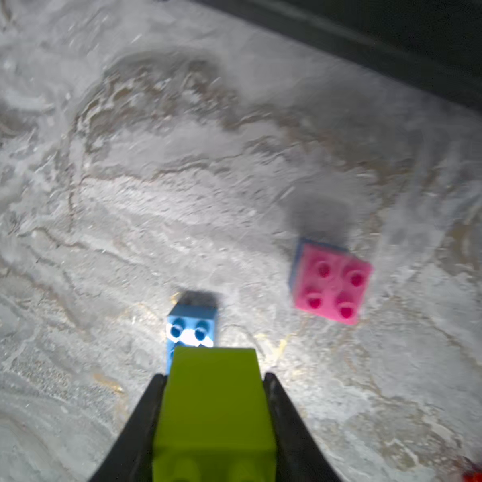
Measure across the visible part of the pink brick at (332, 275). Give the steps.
Physical size ≈ 3.2 cm
Opposite edges: (321, 315), (339, 252)
Size in pixels = √((339 - 321)² + (315 - 252)²) = 66 px
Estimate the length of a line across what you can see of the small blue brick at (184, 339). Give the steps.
Physical size ≈ 3.1 cm
Opposite edges: (167, 338), (214, 342)
Size in pixels = √((214 - 167)² + (342 - 338)²) = 47 px
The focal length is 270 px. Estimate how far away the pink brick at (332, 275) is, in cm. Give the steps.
Depth = focal length × physical size / size in pixels = 270 × 3.2 / 66 = 13.1 cm
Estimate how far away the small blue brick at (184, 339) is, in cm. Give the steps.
Depth = focal length × physical size / size in pixels = 270 × 3.1 / 47 = 17.8 cm
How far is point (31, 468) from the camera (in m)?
0.234
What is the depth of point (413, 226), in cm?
16.4
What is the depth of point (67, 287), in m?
0.205
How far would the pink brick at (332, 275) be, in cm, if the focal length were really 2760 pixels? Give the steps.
Depth = focal length × physical size / size in pixels = 2760 × 3.2 / 66 = 133.8 cm
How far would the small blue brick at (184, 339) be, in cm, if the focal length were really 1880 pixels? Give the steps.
Depth = focal length × physical size / size in pixels = 1880 × 3.1 / 47 = 124.0 cm
